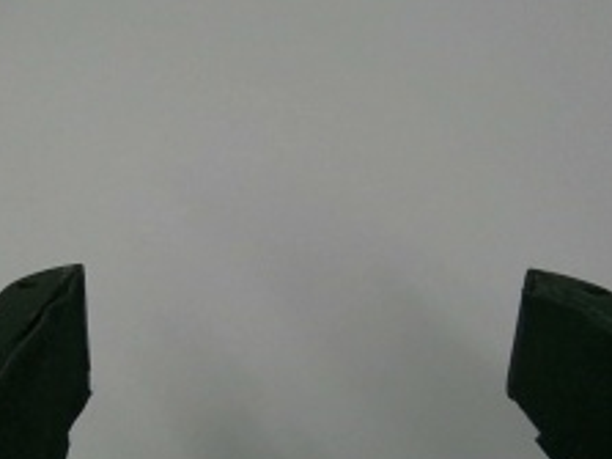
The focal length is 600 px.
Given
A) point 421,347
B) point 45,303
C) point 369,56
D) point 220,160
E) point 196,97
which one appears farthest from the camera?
point 369,56

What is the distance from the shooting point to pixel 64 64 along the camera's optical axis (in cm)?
26.2

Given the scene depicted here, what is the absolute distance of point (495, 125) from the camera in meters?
0.241

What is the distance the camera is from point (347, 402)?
0.538 feet

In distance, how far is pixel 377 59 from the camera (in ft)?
0.876

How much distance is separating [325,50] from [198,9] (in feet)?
0.231

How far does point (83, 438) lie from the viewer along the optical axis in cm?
15.4

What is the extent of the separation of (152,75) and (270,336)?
139 mm

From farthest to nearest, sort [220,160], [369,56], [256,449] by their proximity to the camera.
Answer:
1. [369,56]
2. [220,160]
3. [256,449]

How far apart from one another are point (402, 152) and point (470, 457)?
11.4cm

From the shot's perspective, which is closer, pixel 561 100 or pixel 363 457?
pixel 363 457

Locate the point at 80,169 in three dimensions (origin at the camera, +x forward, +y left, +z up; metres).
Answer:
(0.220, 0.086, 0.023)

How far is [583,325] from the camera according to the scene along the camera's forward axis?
8.9 centimetres

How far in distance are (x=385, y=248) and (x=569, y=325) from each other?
0.358 ft

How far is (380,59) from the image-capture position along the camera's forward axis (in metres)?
0.267

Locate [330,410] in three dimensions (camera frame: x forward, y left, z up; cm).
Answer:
(16.2, -0.6, -5.0)

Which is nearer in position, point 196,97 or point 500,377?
point 500,377

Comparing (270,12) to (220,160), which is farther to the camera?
(270,12)

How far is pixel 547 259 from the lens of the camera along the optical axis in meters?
0.199

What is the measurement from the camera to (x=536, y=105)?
248mm

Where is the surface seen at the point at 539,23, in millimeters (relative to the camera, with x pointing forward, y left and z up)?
(287, -105, 93)

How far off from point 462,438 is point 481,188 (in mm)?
93

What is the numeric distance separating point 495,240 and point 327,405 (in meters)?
0.082
